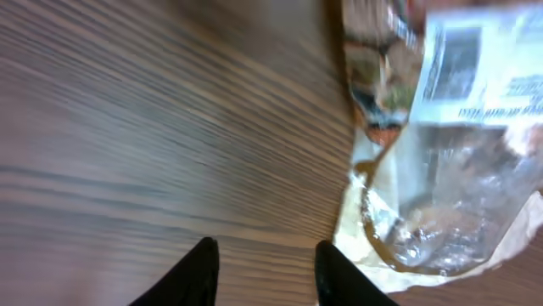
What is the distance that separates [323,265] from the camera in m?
0.082

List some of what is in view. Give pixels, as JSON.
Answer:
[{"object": "clear snack bag", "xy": [449, 153]}, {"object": "white printed label", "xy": [475, 63]}]

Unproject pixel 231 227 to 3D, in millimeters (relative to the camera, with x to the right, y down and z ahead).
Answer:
(-22, 43, 157)

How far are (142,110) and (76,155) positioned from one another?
0.038 m

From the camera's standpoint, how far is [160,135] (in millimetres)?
122

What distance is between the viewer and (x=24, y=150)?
0.380 feet

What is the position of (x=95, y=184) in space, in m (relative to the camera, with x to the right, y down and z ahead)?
(-0.082, 0.015, 0.129)

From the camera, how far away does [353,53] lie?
112mm

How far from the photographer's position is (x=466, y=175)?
0.156m

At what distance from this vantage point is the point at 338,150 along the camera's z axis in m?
0.141

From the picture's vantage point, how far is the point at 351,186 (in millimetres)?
154

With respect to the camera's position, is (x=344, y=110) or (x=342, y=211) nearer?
(x=344, y=110)

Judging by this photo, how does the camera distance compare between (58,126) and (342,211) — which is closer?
(58,126)

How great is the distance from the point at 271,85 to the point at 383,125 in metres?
0.056

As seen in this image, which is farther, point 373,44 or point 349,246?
point 349,246

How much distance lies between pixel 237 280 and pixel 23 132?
0.142m

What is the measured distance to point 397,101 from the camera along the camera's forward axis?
4.53 inches
